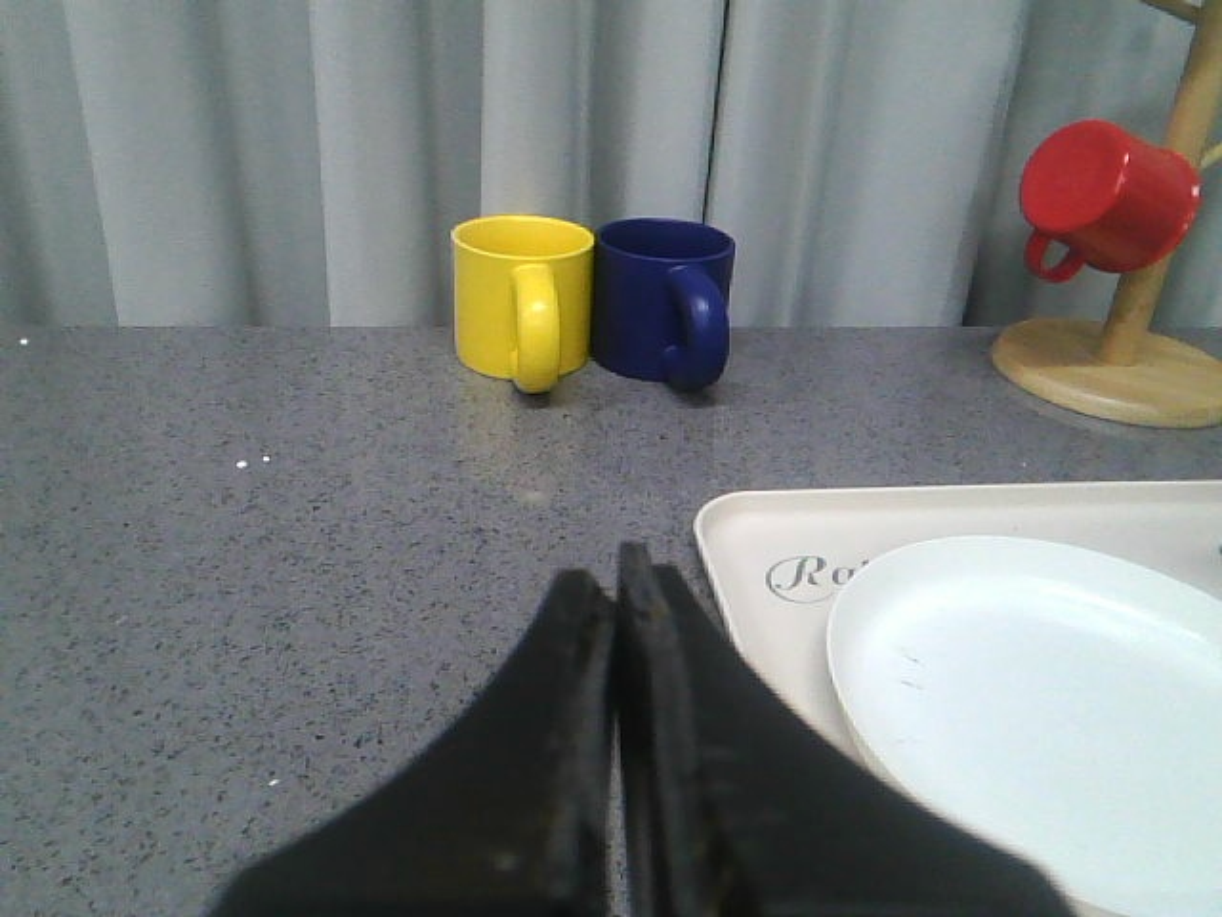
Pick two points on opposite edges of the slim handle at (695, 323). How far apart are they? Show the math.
Real size ≈ 7.1 cm
Edge pixels: (695, 268), (695, 388)
Apparent size = 388 - 268 = 120 px
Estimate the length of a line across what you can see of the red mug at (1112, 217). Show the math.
Real size ≈ 8.6 cm
Edge pixels: (1103, 121), (1117, 271)
Apparent size = √((1117 - 1103)² + (271 - 121)²) = 151 px
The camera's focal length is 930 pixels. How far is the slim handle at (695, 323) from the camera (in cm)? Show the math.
Depth = focal length · real size / apparent size = 930 · 7.1 / 120 = 55.0 cm
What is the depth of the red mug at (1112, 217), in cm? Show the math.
Depth = focal length · real size / apparent size = 930 · 8.6 / 151 = 53.0 cm
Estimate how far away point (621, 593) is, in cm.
11.5
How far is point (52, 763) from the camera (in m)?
0.309
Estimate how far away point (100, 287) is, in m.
0.649
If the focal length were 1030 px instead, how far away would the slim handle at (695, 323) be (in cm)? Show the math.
Depth = focal length · real size / apparent size = 1030 · 7.1 / 120 = 60.9 cm
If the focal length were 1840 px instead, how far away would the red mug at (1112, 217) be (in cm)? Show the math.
Depth = focal length · real size / apparent size = 1840 · 8.6 / 151 = 104.8 cm
